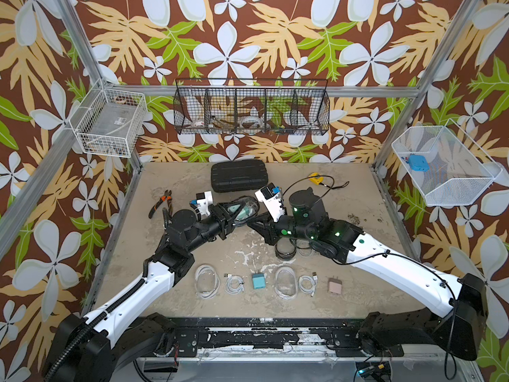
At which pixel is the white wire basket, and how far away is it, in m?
(110, 122), 0.870 m
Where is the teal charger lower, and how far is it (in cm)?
(258, 280), 86.4 cm
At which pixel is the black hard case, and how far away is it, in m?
(226, 176), 1.117 m
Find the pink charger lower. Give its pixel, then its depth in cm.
(335, 284), 85.5 cm
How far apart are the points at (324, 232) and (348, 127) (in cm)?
71.3
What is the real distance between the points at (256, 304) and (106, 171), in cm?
76.8
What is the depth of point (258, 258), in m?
0.932
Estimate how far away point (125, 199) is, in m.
1.160
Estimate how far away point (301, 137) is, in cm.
115.5
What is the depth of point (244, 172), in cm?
113.0
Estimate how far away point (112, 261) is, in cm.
93.5
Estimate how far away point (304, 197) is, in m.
0.556
